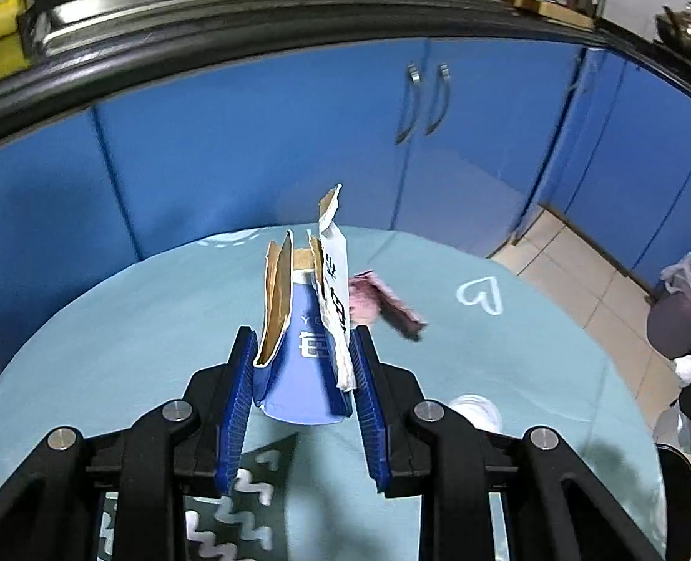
The round teal table @ (155, 323) has a depth from the camera of 278 mm.
The estimated depth of point (578, 298) from the camera is 1180 mm.
Seen from the camera, the wrapper @ (382, 307) lies at a depth of 313 mm.
When point (436, 221) and point (614, 309) are compared by camera distance, the farther is point (614, 309).
The straight-line distance between the round teal table @ (155, 323) and the wrapper @ (382, 307) is 184 mm.
Point (316, 432) appears at a camera distance of 238 mm.
